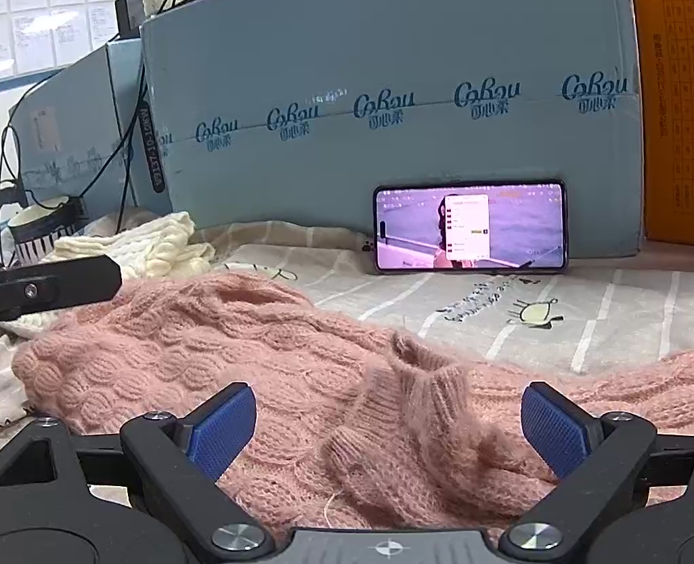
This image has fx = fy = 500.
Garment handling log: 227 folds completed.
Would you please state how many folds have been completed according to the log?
According to the log, 227 folds have been completed.
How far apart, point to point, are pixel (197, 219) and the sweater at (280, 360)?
12.9 inches
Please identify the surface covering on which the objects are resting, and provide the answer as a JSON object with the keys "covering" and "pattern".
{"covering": "grey-beige cloth", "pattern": "white stripes and small drawings"}
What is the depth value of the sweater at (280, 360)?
9.0 inches
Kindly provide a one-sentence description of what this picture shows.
A gripper with blue pads is positioned before a pink knitted garment on a striped cloth, with a smartphone leaning against a large blue box behind it.
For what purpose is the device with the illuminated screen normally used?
Communication and viewing media
